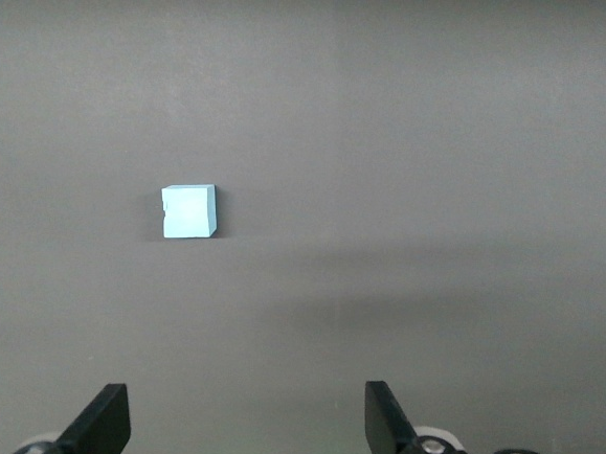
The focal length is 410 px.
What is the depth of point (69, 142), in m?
0.541
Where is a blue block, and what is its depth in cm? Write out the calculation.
Position in the image: (188, 203)
Edges: (188, 186), (190, 237)
Size in the image = sqrt((190 - 188)**2 + (237 - 186)**2) = 51 px
Physical size ~ 6.4 cm
Depth = focal length * physical size / size in the image = 410 * 6.4 / 51 = 51.5 cm
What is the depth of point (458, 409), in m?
0.642
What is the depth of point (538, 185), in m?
0.555
